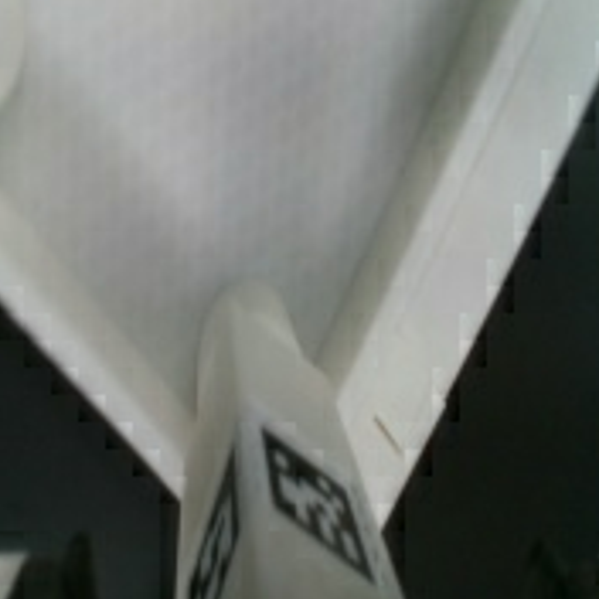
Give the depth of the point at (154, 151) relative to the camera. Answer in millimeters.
168 millimeters
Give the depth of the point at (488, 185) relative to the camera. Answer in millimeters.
161 millimeters
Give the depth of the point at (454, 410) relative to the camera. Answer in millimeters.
200 millimeters
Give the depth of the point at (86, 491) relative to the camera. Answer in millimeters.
181 millimeters
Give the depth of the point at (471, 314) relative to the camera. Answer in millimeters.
166 millimeters
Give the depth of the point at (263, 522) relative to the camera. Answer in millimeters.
78 millimeters
